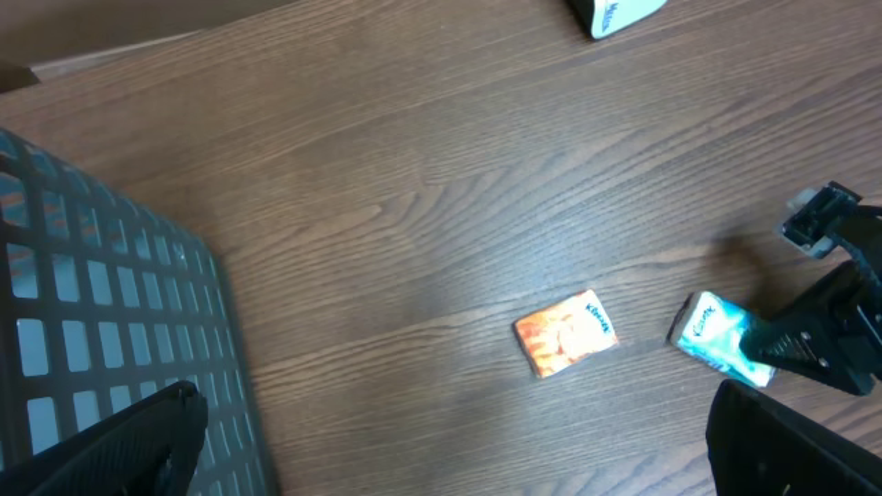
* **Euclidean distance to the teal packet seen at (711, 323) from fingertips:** 353mm
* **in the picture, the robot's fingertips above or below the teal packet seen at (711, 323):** below
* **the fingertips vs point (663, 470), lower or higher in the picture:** higher
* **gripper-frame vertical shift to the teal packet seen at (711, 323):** down: 144mm
